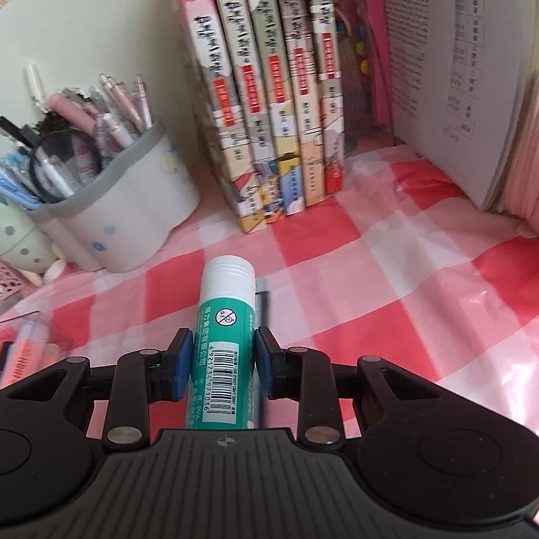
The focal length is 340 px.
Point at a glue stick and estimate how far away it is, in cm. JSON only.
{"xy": [222, 394], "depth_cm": 11.1}
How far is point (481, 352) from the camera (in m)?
0.126
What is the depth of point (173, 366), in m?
0.100
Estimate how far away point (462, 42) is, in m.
0.140
